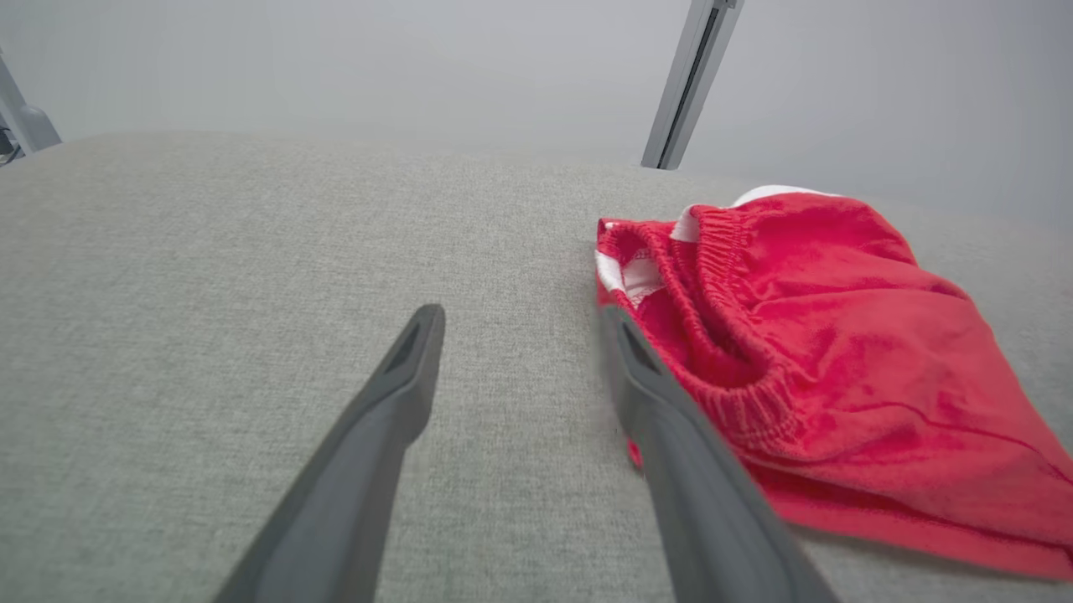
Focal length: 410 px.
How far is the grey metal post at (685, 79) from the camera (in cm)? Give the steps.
Physical span ≈ 6.3 cm
Endpoints: (669, 73), (708, 88)
Apparent span = √((708 − 669)² + (88 − 73)²) = 42 px
Depth = focal length × physical span ÷ apparent span = 410 × 6.3 ÷ 42 = 61.5 cm
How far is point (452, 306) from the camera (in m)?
0.189
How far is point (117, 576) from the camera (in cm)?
10.1
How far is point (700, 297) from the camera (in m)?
0.155
